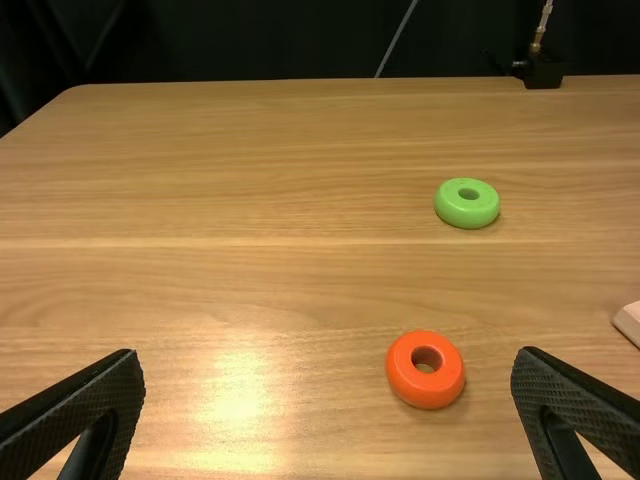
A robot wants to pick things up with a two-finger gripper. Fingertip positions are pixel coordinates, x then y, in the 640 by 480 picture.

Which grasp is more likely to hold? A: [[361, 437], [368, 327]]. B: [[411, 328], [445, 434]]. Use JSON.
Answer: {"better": "B", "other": "misses"}

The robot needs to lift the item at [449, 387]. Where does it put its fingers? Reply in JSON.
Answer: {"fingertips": [[367, 356], [480, 397]]}

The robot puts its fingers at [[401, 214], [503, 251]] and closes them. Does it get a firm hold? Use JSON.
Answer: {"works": false, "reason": "misses"}

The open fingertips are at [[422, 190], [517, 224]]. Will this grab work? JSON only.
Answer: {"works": true}

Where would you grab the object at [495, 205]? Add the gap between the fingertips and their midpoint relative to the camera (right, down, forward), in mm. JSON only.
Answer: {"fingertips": [[421, 199], [510, 219]], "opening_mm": 74, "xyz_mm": [120, -25, 332]}

